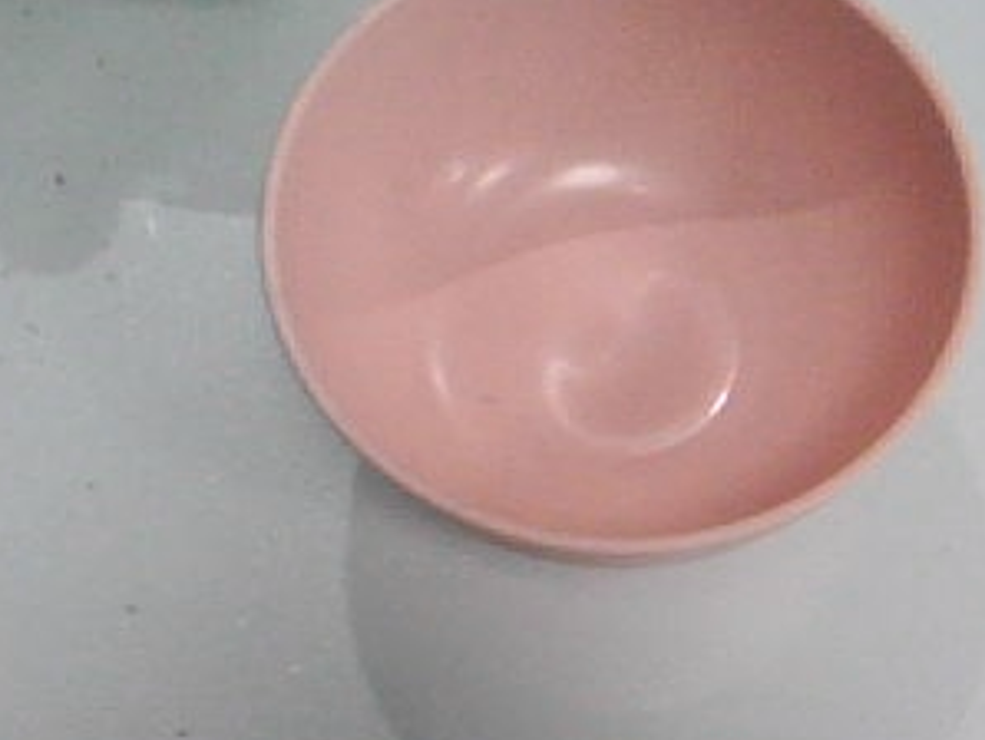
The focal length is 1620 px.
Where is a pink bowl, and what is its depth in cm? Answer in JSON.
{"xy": [619, 213], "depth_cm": 36.0}
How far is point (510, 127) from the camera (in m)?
0.352
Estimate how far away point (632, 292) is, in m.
0.354
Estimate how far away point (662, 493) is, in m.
0.334
